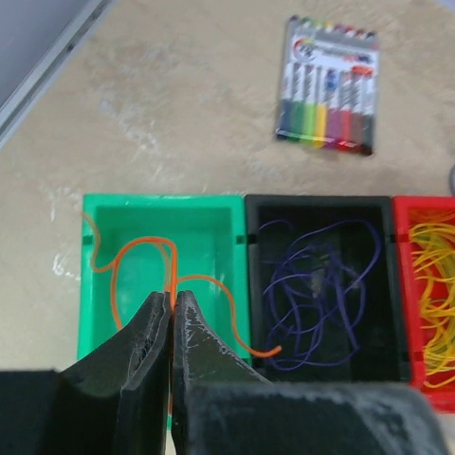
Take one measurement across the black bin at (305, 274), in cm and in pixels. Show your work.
Physical span ≈ 11.6 cm
Opposite edges: (251, 291), (399, 285)
Apparent span = sqrt((399 - 251)^2 + (291 - 285)^2) = 148 px
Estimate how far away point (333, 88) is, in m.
0.414
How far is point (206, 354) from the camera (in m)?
0.087
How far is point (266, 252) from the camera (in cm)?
37.9
